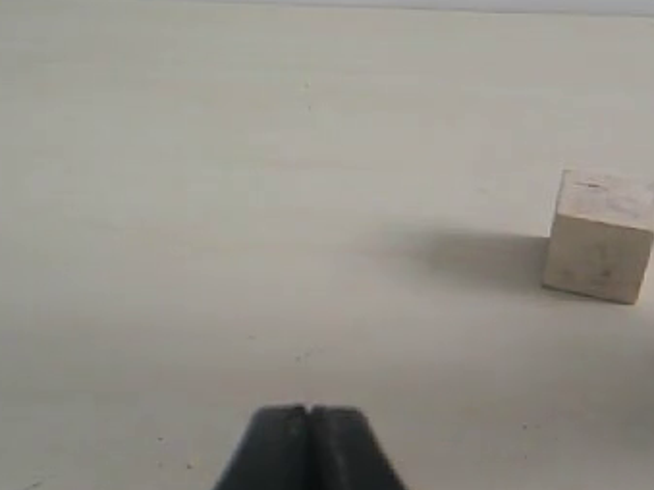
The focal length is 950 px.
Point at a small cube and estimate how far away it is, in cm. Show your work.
Position in the image: (600, 247)
Endpoints: (591, 295), (613, 176)
Apparent span = √((613 − 591)² + (295 − 176)²) = 121 px
Physical span ≈ 5.3 cm
Depth = focal length × physical span ÷ apparent span = 950 × 5.3 ÷ 121 = 41.6 cm
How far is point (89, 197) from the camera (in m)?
0.47
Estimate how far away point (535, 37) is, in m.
0.63
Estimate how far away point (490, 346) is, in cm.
38.6
